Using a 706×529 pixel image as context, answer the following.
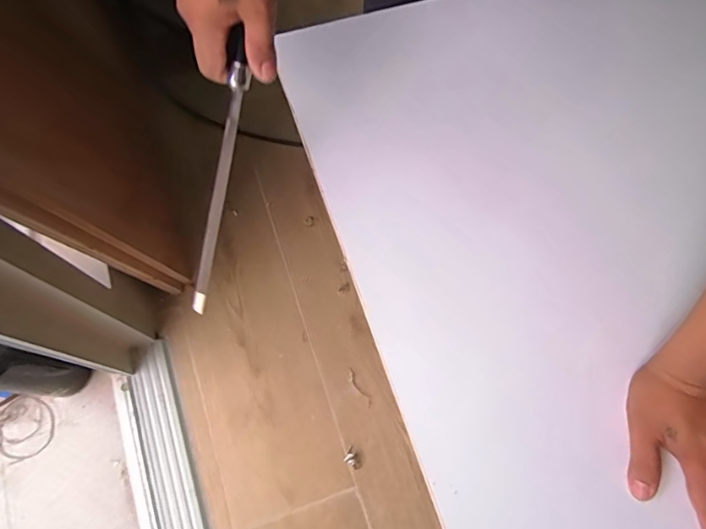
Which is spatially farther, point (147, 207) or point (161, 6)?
point (161, 6)

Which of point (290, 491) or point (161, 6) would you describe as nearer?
point (290, 491)

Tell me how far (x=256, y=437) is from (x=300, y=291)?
257 millimetres

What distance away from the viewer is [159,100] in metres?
1.009

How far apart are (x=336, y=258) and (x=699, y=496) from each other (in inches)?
24.99

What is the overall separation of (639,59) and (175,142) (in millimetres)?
793

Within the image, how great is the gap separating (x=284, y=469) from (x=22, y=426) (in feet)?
1.521

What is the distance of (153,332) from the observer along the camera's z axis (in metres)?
0.821

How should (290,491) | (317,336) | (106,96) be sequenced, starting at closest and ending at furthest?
(290,491) → (317,336) → (106,96)

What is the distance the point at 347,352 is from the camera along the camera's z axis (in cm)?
83.5

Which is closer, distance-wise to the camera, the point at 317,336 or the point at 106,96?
the point at 317,336

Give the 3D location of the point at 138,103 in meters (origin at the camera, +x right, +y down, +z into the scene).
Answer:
(-0.444, -0.332, 0.989)

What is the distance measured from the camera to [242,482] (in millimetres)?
763

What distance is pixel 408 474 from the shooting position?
2.466ft

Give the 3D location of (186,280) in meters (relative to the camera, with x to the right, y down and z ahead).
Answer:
(-0.302, 0.029, 0.867)

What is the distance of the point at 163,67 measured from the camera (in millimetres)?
1006

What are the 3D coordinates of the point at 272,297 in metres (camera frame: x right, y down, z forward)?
(-0.148, 0.060, 0.877)

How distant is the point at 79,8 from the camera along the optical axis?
86.7cm

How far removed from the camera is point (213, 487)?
2.485 feet

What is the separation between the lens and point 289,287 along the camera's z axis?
885mm

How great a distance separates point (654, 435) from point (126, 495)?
2.566ft

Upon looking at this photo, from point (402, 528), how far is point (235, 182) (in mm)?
677

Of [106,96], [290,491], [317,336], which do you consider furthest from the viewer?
[106,96]
